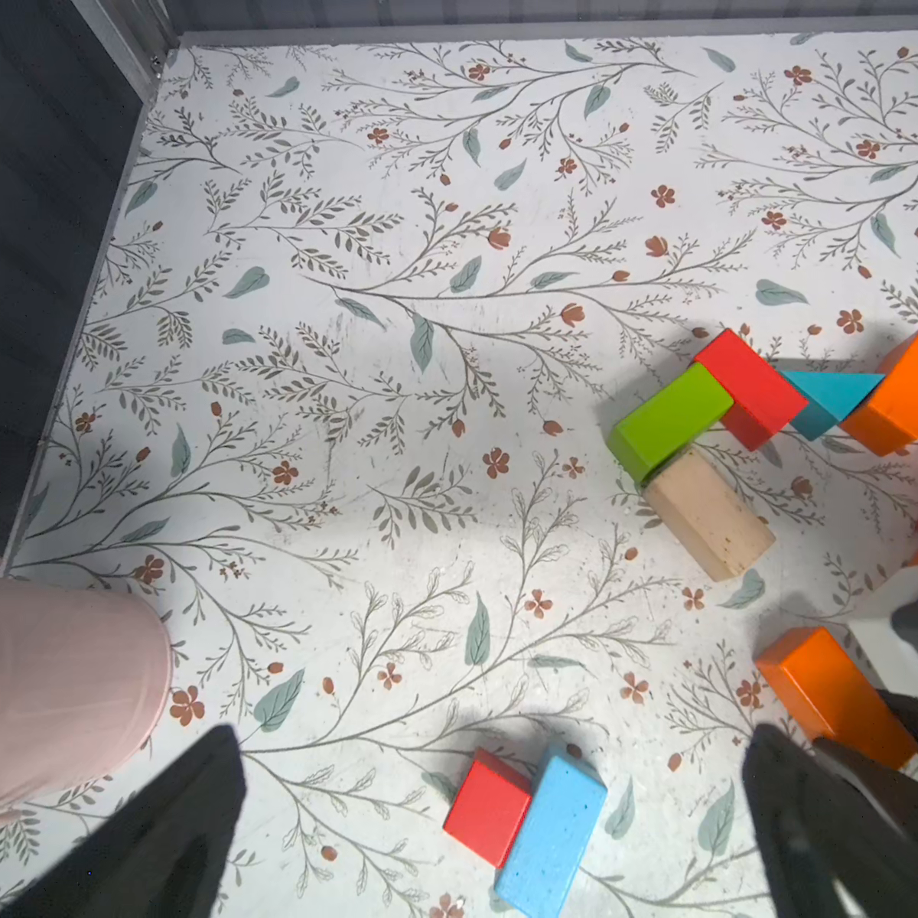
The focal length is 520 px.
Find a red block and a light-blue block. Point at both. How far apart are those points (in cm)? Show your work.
Red block: at (487, 808), depth ≈ 22.8 cm
Light-blue block: at (550, 834), depth ≈ 22.4 cm
Gap across the image ≈ 2.9 cm
Depth gap = 22.8 - 22.4 = 0.4 cm
Straight-line distance = √(gap across the image² + depth gap²) = √(2.9² + 0.4²) = 2.9 cm
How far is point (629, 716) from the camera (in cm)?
26.2
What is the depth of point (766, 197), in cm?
35.0
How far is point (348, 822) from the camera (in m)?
0.254
